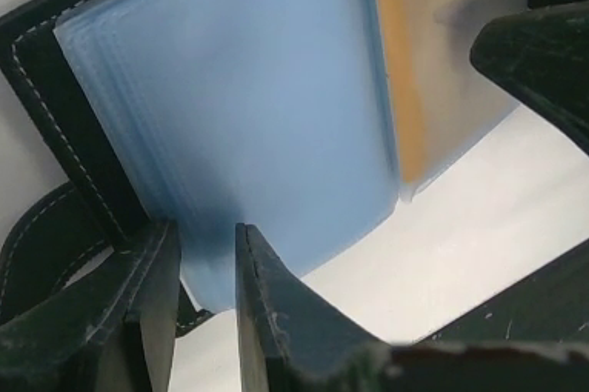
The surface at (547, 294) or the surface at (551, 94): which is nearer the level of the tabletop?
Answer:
It's the surface at (547, 294).
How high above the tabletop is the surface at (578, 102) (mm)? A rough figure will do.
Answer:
Its height is 47 millimetres.
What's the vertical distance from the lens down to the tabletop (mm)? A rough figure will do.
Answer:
It's 119 millimetres up.
